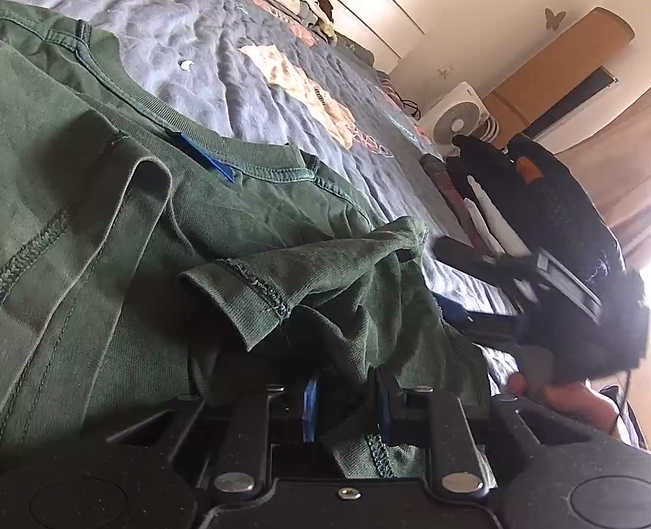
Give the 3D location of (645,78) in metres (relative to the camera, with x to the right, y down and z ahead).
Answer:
(1.522, -0.932, 1.218)

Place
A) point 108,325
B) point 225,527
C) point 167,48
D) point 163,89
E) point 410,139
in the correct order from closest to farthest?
point 225,527, point 108,325, point 163,89, point 167,48, point 410,139

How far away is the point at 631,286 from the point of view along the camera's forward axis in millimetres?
234

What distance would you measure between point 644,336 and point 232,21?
612 millimetres

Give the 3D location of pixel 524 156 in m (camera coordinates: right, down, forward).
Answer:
(0.378, -0.210, 0.653)

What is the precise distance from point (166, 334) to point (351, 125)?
475 mm

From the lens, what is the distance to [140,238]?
4.78 inches

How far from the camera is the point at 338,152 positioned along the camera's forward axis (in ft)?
1.29

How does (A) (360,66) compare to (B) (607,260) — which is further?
(A) (360,66)

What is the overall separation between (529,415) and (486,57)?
6.818 ft

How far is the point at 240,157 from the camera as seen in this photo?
0.716 ft

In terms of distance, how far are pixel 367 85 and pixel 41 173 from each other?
1030 millimetres

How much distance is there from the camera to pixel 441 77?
5.561 feet

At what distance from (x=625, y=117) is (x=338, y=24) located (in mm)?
1334

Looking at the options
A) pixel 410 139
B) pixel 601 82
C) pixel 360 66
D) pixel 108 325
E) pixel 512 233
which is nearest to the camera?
pixel 108 325

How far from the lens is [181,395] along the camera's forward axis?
10.0 cm

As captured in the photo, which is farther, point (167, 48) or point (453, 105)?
point (453, 105)

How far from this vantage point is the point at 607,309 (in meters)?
0.23

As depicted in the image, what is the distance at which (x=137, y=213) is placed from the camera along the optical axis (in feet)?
0.40

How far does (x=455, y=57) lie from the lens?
1.62 m

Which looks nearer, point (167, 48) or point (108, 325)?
point (108, 325)

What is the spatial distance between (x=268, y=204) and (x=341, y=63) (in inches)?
32.11

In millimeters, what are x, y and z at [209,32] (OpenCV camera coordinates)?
(-134, -262, 367)
